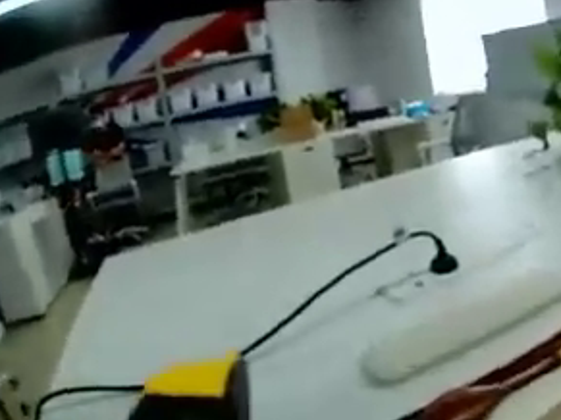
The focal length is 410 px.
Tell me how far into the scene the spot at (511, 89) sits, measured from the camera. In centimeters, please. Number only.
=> 258.7
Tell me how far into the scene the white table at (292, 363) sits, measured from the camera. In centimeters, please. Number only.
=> 37.7
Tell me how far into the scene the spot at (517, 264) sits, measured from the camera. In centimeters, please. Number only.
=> 42.4
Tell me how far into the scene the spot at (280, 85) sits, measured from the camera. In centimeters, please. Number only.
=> 491.9
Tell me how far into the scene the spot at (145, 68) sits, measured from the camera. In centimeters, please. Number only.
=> 465.2
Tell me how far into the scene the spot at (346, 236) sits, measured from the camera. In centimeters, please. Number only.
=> 69.8
